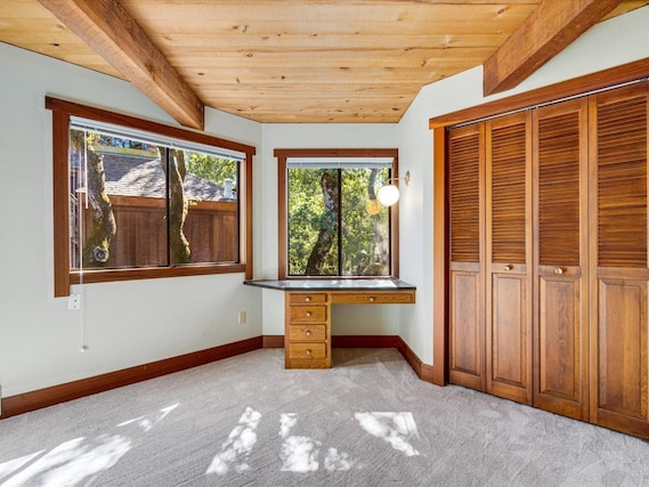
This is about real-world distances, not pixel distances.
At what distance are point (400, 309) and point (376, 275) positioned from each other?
0.45 meters

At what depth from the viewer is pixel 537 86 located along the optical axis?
229cm

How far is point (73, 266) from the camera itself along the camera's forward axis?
8.15ft

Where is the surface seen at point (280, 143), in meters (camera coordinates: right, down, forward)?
(-0.50, -1.12, 3.73)

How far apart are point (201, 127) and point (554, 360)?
3449 millimetres

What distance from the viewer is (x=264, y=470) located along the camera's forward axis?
5.58 ft

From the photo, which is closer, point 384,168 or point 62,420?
point 62,420

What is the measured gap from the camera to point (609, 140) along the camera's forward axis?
6.80ft

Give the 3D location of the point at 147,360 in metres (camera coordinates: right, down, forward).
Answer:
(-1.53, 1.01, 2.86)

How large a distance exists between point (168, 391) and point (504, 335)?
261 cm

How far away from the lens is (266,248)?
3.75m

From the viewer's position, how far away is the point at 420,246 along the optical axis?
299 centimetres

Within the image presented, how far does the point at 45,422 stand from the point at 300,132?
10.7ft

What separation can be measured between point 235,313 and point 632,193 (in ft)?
10.8

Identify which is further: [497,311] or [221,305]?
[221,305]

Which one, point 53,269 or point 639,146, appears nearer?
point 639,146

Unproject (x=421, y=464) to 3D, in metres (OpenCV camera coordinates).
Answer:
(0.50, 1.15, 1.76)

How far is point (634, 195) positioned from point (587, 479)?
5.12 ft

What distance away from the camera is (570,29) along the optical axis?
5.70ft

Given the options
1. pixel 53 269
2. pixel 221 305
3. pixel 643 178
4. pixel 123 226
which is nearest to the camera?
pixel 643 178

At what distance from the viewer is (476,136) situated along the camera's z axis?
263 centimetres

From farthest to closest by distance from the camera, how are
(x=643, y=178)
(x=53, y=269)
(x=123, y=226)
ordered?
(x=123, y=226) → (x=53, y=269) → (x=643, y=178)

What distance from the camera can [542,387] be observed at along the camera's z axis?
2.33 metres
